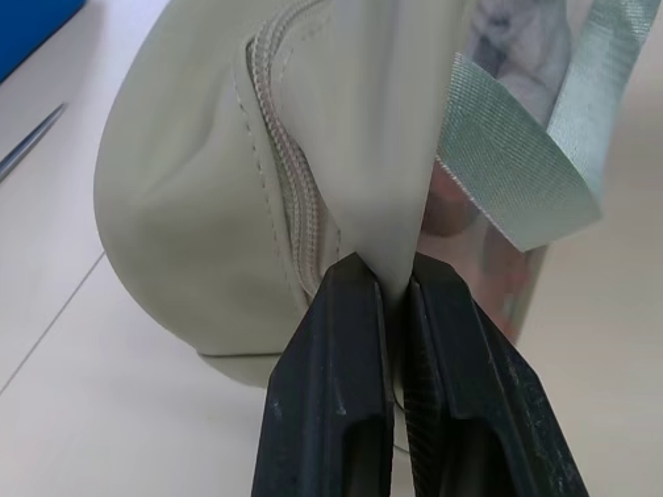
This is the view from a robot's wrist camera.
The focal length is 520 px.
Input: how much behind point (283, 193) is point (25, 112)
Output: 32.3cm
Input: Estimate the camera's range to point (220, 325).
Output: 13.3cm
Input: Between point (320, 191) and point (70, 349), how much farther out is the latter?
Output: 18.0cm
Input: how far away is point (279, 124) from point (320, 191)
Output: 1.4cm
